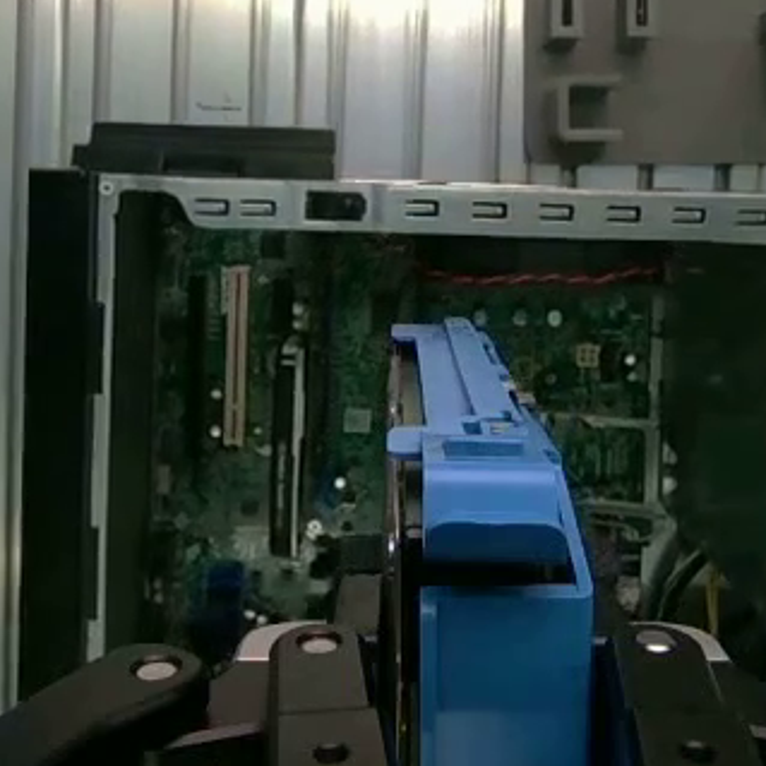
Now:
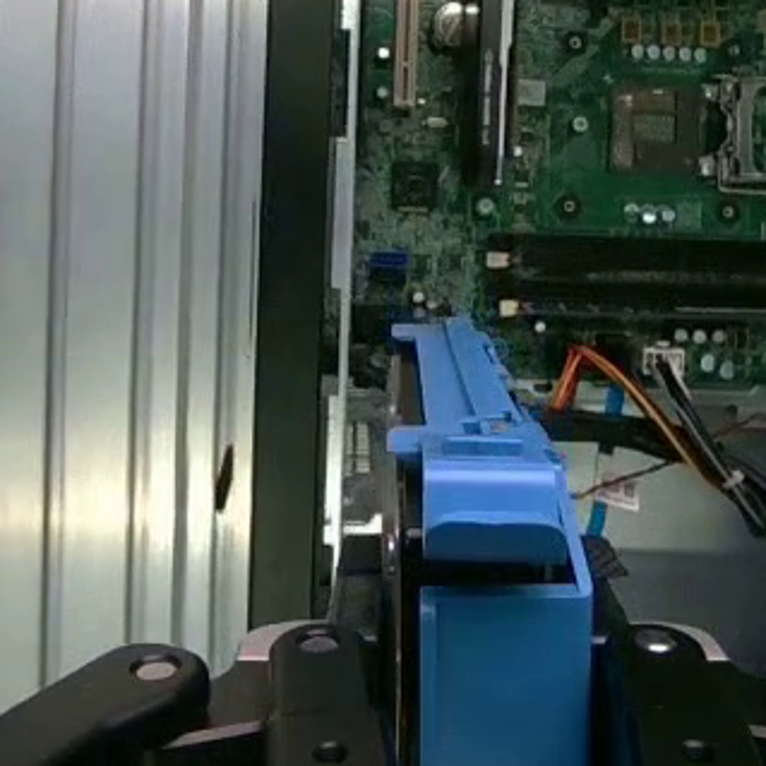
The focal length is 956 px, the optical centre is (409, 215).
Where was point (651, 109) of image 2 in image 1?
hidden
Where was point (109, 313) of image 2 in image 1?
out of view
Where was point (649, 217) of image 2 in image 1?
hidden
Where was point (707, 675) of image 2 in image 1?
on the gripper
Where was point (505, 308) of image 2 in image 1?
hidden
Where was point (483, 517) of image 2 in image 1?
moved
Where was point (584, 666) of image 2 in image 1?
on the gripper
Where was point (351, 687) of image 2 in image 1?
on the gripper
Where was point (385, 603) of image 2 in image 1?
on the gripper
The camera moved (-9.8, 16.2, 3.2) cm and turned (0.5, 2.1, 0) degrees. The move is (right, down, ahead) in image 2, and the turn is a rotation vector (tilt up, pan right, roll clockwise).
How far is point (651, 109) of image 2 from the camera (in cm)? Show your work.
Match in image 1: hidden, so can't triangulate
Depth by eye ≈ 43.8 cm
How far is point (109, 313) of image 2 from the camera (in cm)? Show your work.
Match in image 1: out of view, so can't triangulate
Depth by eye ≈ 44.6 cm
